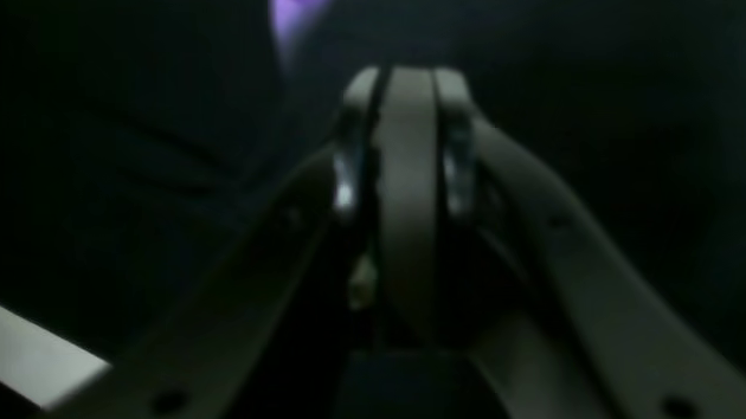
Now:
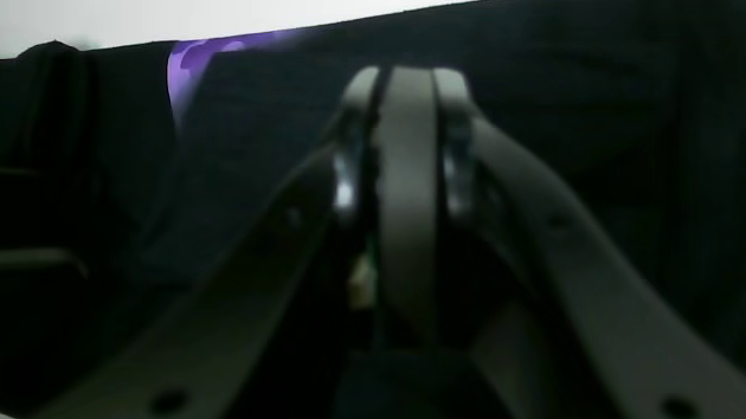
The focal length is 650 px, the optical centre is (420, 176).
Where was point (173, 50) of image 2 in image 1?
out of view
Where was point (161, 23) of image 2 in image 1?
out of view
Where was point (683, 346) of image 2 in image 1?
on the gripper
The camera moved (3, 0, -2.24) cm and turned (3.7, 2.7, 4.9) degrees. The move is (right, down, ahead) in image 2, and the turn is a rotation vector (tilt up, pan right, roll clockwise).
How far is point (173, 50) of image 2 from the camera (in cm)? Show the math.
In image 1: out of view, so can't triangulate
Depth by eye ~ 27.6 cm
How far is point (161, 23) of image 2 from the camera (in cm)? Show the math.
In image 1: out of view, so can't triangulate
Depth by eye ~ 28.5 cm
